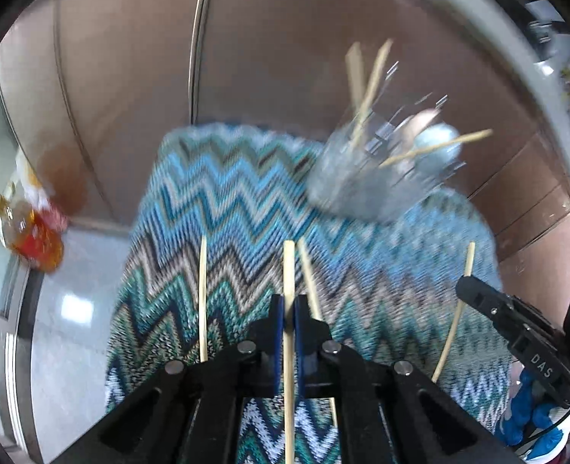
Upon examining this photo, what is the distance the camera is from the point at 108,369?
0.132 m

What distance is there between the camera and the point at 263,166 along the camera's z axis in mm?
291

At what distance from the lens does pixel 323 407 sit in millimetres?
167

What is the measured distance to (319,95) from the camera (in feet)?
0.901

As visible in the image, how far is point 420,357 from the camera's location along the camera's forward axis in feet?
0.700

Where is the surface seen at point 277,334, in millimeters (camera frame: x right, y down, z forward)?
(-3, 38, 82)

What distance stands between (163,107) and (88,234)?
649 mm

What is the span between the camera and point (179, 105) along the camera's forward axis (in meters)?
0.285

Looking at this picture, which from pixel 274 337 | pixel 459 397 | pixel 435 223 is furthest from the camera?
pixel 435 223

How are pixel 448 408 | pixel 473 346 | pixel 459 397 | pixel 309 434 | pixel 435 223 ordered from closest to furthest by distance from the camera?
1. pixel 448 408
2. pixel 309 434
3. pixel 459 397
4. pixel 473 346
5. pixel 435 223

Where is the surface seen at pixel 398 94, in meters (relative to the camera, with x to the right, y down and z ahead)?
(0.154, -0.191, 0.254)

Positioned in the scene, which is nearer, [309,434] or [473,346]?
[309,434]

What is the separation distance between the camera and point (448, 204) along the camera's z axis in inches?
14.32

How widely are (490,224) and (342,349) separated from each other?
28.65 inches

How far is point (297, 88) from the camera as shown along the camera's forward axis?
0.880ft

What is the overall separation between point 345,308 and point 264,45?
0.314m

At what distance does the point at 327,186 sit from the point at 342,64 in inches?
6.39

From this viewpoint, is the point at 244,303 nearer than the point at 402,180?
Yes

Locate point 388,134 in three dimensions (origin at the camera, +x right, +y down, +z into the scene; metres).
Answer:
(0.104, -0.100, 0.206)

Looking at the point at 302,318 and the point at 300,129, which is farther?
the point at 300,129

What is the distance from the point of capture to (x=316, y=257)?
245 mm

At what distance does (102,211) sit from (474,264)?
0.891 meters

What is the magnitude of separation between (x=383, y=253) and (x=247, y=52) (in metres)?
0.302
